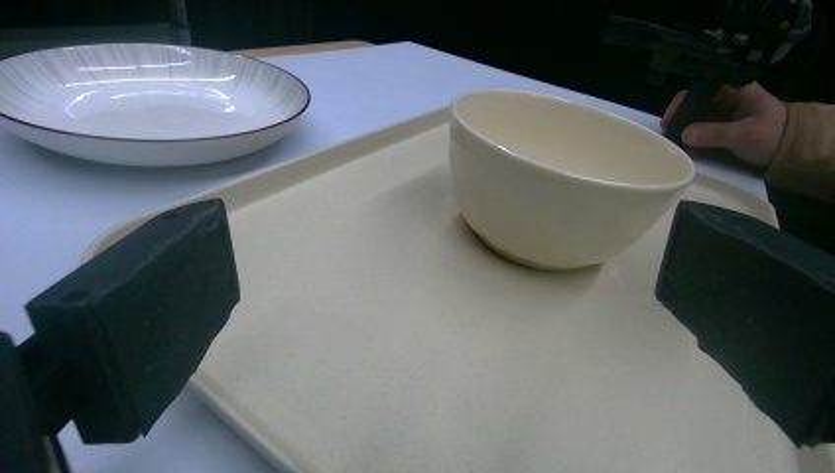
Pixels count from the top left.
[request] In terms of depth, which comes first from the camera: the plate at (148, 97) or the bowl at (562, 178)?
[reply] Going with the bowl.
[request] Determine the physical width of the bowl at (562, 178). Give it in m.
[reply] It's about 0.097 meters across.
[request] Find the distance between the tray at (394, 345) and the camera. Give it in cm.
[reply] Around 16.1 centimeters.
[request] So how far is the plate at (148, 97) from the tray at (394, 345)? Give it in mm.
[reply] Looks like 274 millimeters.
